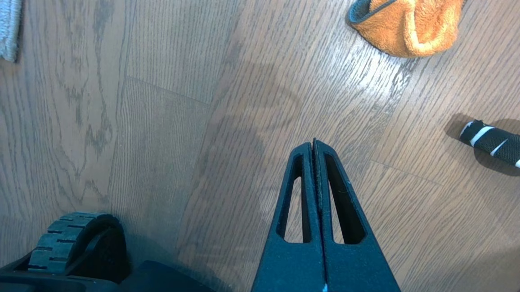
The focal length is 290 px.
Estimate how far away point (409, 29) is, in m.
0.330
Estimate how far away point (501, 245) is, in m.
0.486
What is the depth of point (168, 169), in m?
0.460
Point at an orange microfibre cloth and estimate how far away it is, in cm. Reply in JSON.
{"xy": [408, 27], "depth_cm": 33.0}
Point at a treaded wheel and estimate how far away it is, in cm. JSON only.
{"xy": [63, 244], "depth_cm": 38.8}
